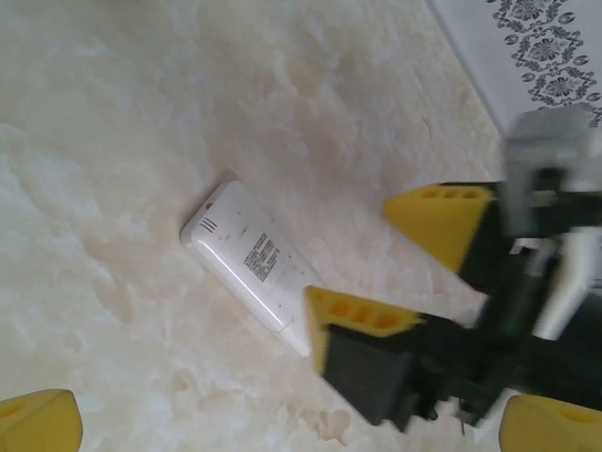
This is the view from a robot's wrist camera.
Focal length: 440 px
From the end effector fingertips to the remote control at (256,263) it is 19 centimetres.
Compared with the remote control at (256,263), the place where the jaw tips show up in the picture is lower.
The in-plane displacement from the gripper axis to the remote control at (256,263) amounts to 2 centimetres to the left and 5 centimetres down.
